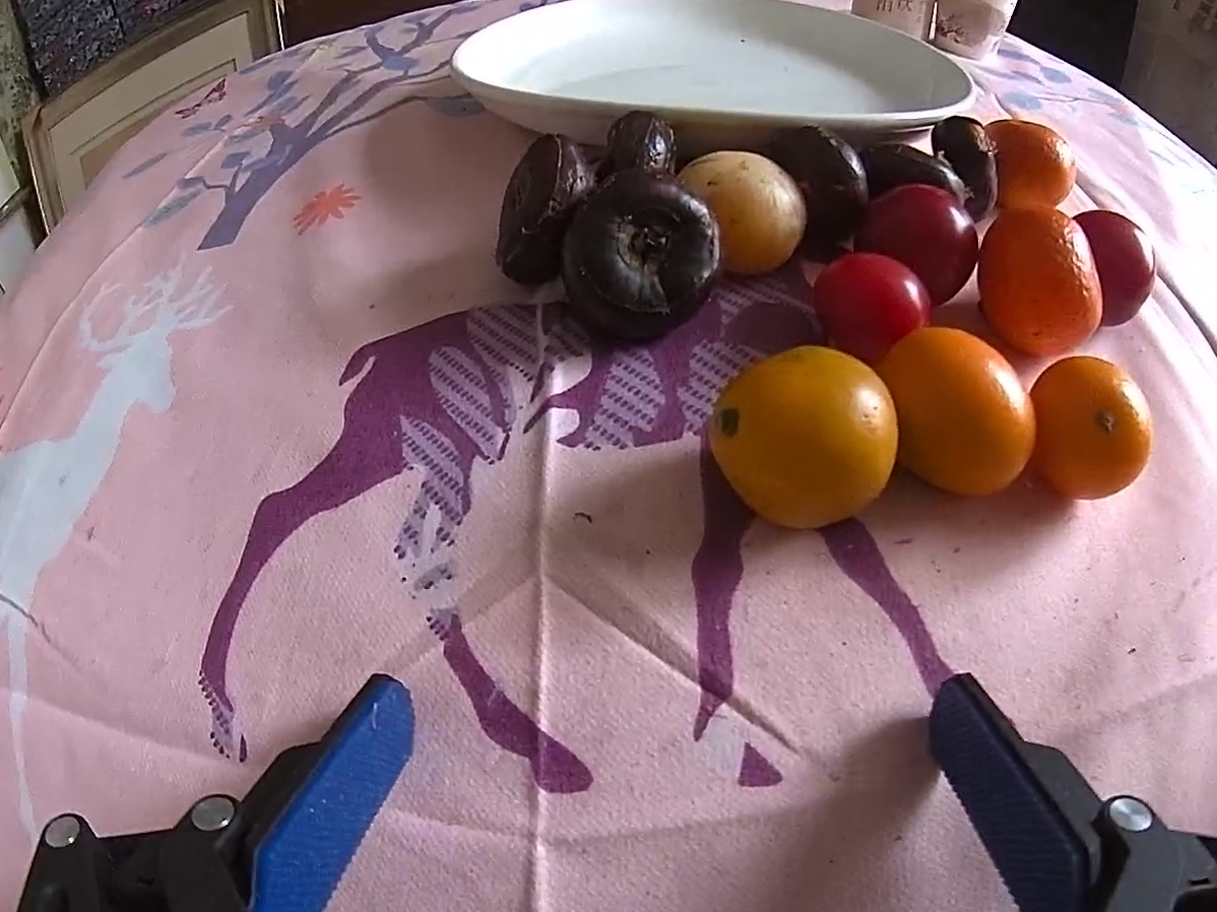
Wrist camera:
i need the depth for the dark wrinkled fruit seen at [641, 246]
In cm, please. Approximately 15.1 centimeters.
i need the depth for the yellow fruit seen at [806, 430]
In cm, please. Approximately 11.1 centimeters.
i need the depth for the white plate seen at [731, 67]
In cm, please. Approximately 28.2 centimeters.
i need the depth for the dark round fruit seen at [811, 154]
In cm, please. Approximately 16.6 centimeters.
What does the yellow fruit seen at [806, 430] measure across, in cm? About 3.6 centimeters across.
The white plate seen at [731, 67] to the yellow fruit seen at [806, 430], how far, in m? ~0.286 meters
